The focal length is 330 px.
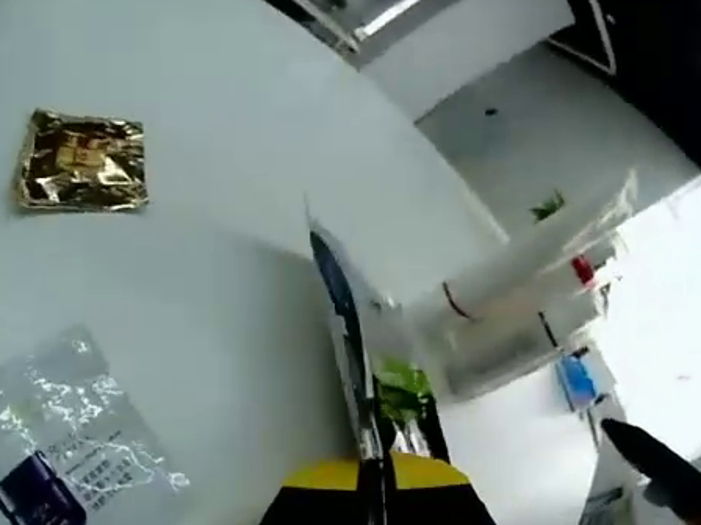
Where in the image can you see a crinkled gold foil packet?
[82,163]

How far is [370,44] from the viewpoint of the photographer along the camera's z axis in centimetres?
233.4

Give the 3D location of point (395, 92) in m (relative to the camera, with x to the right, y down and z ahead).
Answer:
(0.346, -1.427, 2.483)

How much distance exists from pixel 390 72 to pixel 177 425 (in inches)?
108.49

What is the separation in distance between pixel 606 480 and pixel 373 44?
3605 mm

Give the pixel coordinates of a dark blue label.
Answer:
(41, 508)

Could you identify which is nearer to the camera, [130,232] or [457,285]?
[130,232]

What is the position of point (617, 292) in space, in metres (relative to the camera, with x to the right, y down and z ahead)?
(1.773, 0.127, 1.678)

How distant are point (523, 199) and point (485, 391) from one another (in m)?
2.542

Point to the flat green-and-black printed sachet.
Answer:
[357, 366]

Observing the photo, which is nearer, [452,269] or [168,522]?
[168,522]

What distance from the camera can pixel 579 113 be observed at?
2.171 m

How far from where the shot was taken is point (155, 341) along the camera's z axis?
0.092 metres

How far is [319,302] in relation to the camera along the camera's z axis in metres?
0.165

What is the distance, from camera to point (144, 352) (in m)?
0.087

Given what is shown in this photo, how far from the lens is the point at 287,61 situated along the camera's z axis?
1.297 feet

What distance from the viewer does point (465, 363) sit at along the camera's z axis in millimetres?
211

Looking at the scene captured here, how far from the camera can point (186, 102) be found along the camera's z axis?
17.6 centimetres

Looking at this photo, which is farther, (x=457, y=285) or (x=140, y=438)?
(x=457, y=285)

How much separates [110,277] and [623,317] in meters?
2.420
